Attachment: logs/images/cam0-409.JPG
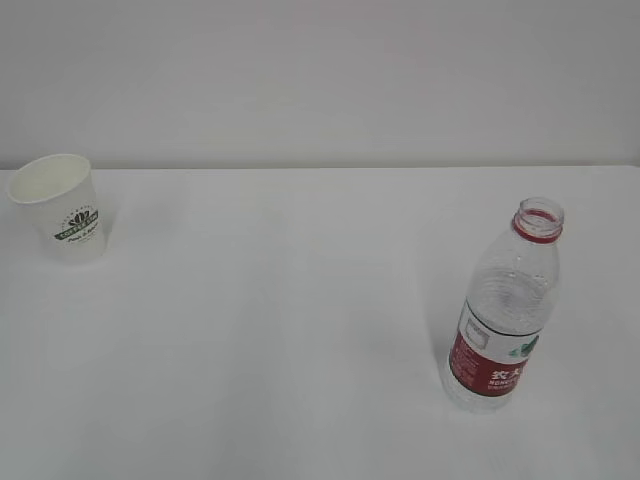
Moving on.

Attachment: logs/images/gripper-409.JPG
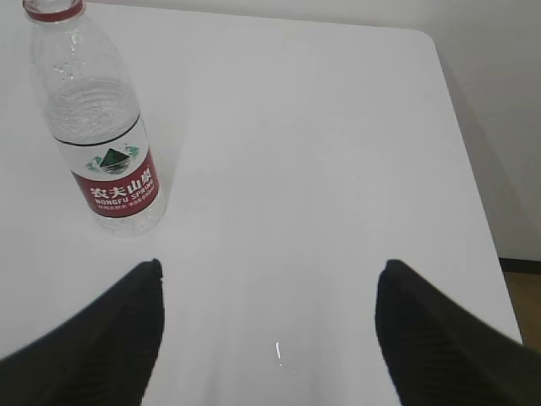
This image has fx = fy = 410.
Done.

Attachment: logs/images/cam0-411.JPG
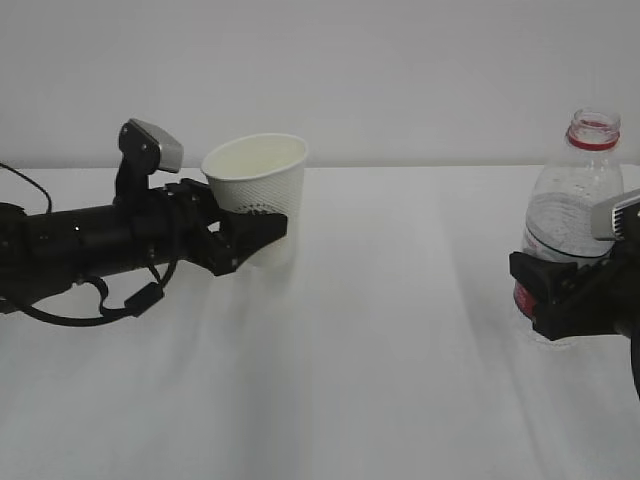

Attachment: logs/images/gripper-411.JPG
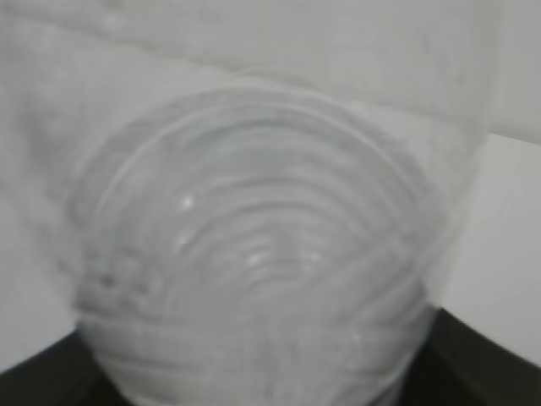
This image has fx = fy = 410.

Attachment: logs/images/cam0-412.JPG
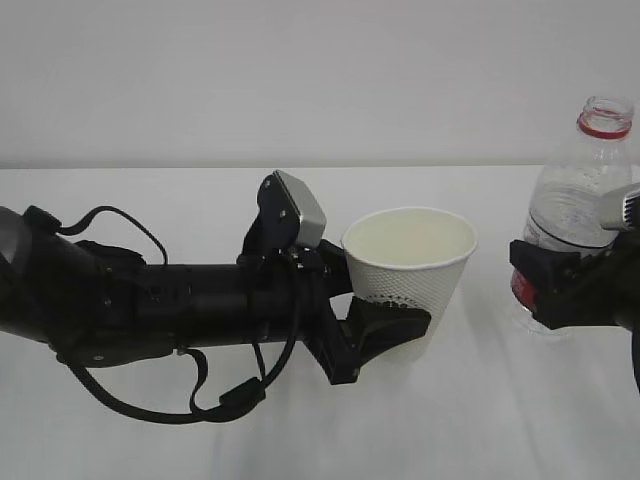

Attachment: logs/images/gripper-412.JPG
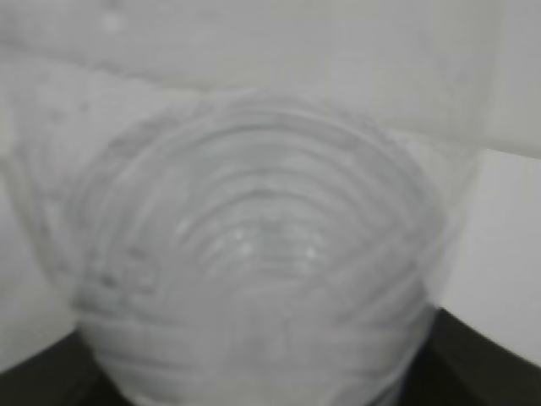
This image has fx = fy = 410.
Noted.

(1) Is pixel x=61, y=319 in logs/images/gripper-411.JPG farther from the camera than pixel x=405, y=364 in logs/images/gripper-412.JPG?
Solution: yep
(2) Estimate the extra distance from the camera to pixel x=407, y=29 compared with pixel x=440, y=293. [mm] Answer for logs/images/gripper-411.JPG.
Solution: roughly 113 mm
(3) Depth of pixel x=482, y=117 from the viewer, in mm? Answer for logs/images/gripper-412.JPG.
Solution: roughly 415 mm
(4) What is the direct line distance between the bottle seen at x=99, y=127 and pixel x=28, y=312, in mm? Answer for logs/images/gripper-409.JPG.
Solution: roughly 169 mm
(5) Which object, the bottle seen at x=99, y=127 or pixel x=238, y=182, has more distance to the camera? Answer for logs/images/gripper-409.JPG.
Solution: pixel x=238, y=182
